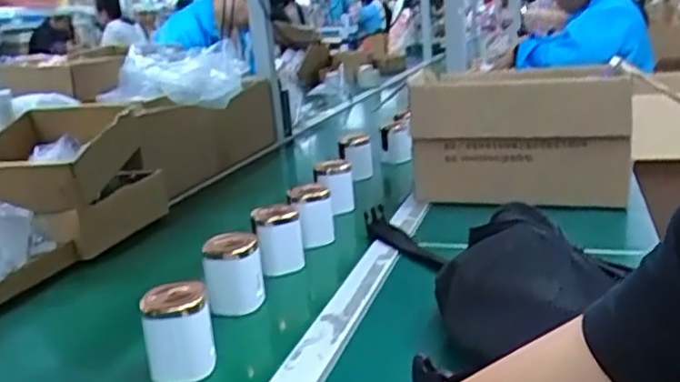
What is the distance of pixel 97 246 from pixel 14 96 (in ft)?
1.174

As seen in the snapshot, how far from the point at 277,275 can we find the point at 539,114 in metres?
0.545

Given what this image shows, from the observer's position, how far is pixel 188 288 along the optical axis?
1.916 ft

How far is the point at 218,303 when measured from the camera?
66.6 cm

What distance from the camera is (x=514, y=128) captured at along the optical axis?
1.065 meters

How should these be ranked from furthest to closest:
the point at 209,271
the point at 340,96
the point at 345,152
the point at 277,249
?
the point at 340,96 > the point at 345,152 > the point at 277,249 > the point at 209,271

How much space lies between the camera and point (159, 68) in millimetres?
1159

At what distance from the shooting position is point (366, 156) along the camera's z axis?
1.170 m

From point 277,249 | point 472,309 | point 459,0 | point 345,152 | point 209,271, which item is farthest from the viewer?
point 459,0

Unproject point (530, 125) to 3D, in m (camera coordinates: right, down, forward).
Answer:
(0.311, -0.107, 1.080)

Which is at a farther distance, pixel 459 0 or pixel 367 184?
pixel 459 0

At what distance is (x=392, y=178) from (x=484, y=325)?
0.759 m

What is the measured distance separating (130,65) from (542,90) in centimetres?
71.1

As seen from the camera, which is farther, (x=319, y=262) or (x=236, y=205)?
(x=236, y=205)

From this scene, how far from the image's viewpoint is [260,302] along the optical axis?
695mm

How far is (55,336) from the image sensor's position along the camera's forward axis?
74.4cm

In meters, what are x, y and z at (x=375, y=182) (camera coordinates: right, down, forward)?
(0.064, -0.016, 1.205)

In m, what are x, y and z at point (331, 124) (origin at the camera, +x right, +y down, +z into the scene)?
(-0.026, -0.200, 1.981)

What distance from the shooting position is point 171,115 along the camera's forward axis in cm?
111.6

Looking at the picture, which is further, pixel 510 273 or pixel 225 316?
pixel 225 316

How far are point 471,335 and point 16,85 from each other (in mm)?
1030

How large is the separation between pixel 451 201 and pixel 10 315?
61.0 cm

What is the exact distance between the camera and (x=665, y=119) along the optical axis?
1563 millimetres
